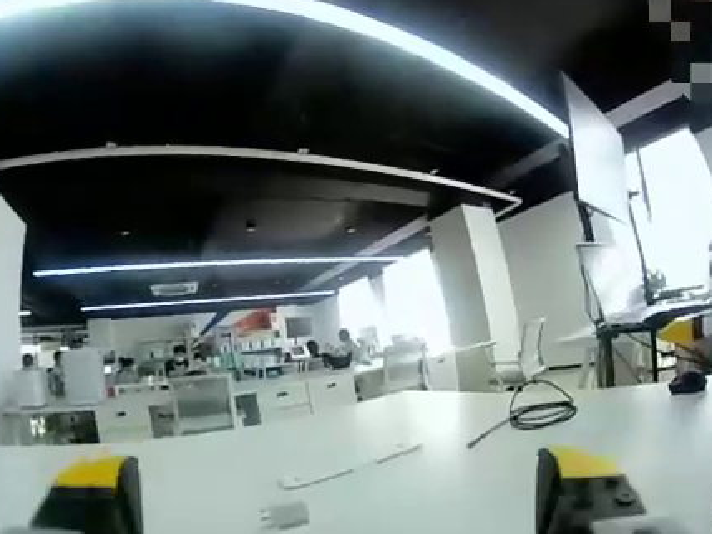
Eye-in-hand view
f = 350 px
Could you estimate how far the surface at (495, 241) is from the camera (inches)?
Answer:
197.9 in
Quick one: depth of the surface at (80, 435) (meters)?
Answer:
1.889 m
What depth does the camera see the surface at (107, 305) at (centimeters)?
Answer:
486.6 cm
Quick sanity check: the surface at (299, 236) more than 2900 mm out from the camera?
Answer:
yep
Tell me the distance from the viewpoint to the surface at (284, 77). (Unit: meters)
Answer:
2.422 m
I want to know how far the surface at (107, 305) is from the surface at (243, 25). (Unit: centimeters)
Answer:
516.4 cm
